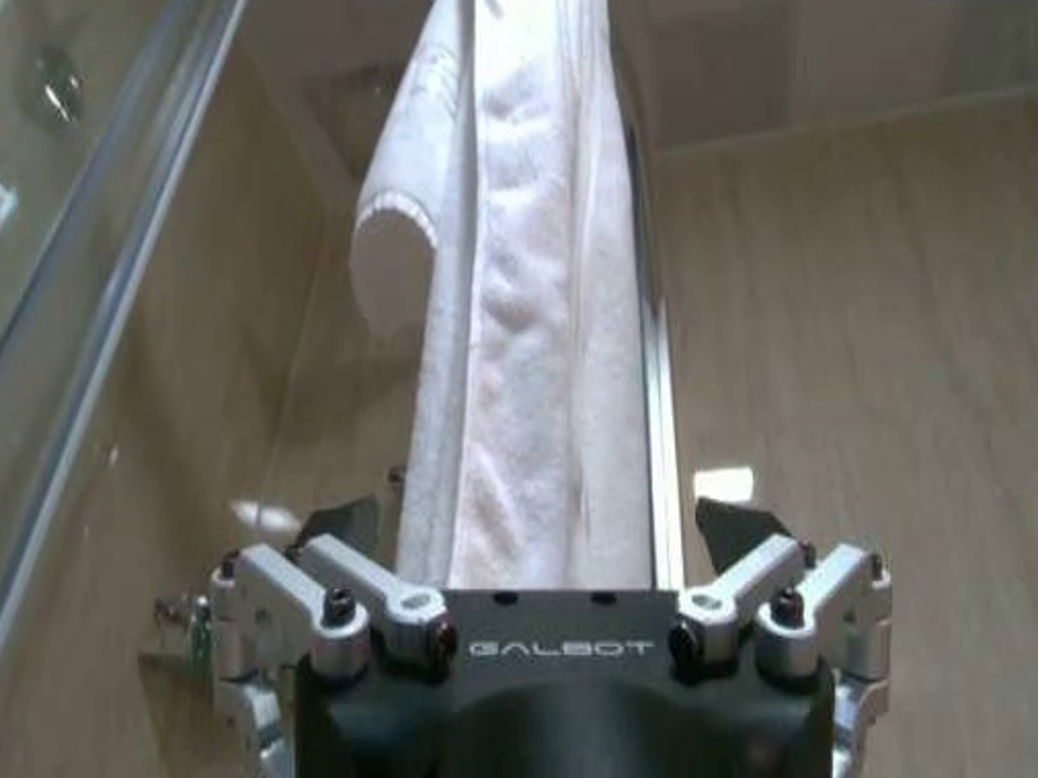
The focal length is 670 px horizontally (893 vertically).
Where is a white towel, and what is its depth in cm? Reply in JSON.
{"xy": [522, 286], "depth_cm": 49.1}
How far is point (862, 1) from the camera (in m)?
1.336
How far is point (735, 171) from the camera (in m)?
1.533
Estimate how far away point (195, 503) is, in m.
1.249
